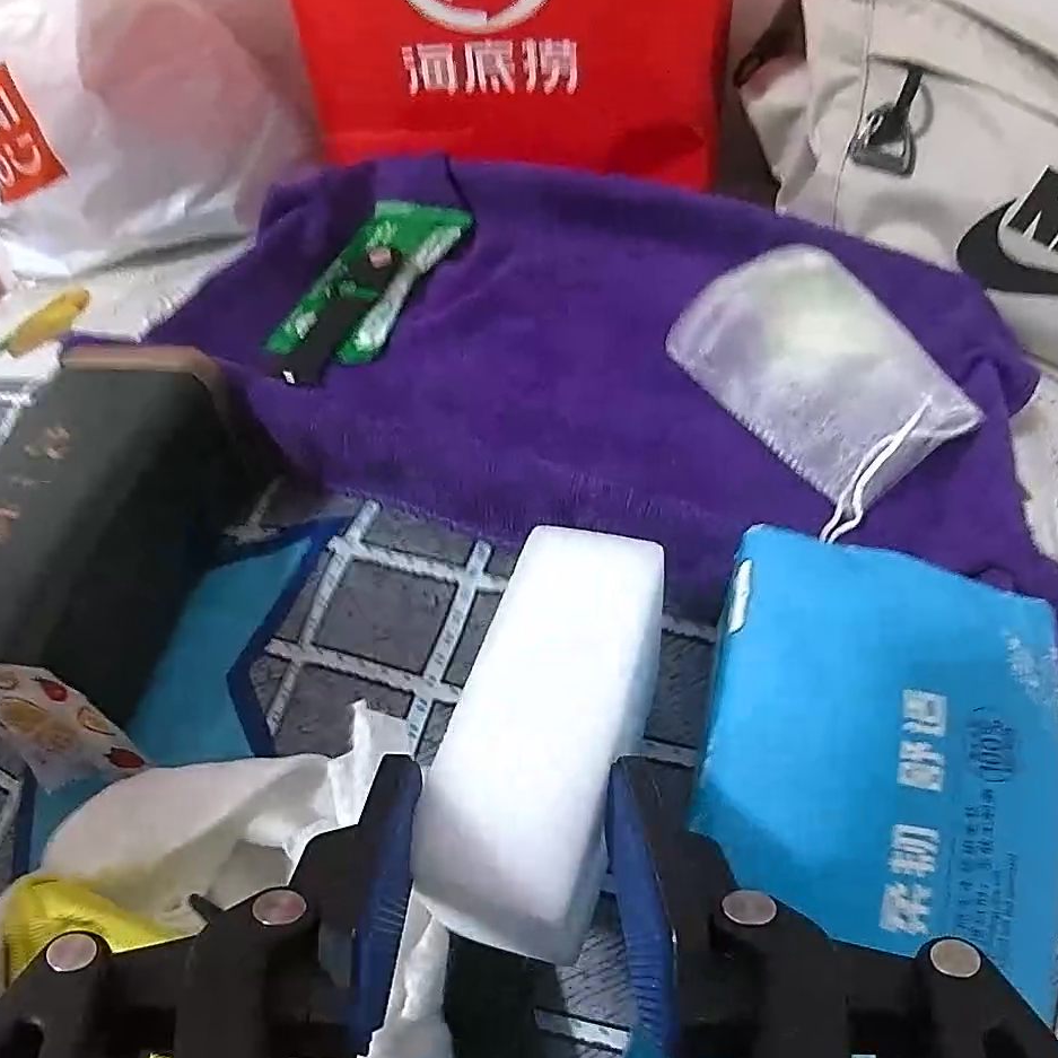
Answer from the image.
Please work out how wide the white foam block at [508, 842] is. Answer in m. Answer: Around 0.030 m, I'd say.
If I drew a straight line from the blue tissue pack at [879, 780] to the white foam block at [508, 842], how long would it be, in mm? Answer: About 72 mm, straight-line.
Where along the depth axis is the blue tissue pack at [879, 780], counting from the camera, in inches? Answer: About 4.6 in.
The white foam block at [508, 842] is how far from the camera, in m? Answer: 0.107 m, roughly.
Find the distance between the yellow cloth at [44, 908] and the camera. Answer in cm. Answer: Looks like 11.1 cm.
